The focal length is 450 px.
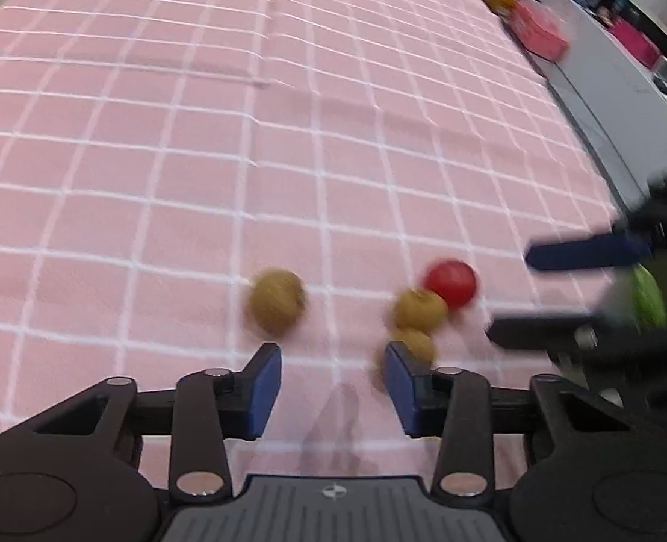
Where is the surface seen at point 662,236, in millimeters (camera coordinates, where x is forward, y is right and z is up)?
(141, 129, 11)

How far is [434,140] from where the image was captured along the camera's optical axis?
1.049 ft

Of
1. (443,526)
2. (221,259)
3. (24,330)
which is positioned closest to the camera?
(443,526)

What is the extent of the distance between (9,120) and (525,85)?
0.499 meters

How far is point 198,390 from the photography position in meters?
0.093

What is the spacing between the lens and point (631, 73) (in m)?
1.328

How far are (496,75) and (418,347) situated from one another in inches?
14.63

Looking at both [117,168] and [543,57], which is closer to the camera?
[117,168]

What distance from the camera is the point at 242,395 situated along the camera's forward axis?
0.334 ft

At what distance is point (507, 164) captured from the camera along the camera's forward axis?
0.338m

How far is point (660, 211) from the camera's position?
0.462 ft

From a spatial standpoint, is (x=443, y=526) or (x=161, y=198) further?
(x=161, y=198)

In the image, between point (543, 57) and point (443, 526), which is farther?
point (543, 57)

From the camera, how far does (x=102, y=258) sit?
18.7 cm

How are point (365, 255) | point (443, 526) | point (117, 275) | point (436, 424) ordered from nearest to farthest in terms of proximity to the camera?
point (443, 526)
point (436, 424)
point (117, 275)
point (365, 255)

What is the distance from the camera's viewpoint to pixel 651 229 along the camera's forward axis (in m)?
0.144

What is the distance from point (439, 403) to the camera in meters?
0.099

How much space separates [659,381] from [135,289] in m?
0.201

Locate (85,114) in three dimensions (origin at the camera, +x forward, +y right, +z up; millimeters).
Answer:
(225, -149, 91)

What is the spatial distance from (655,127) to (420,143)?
150.9 cm

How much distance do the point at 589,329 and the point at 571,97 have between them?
72.29 inches

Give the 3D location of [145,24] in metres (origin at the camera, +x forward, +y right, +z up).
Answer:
(0.289, -0.148, 0.190)

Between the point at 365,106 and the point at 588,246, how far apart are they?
20.1 cm
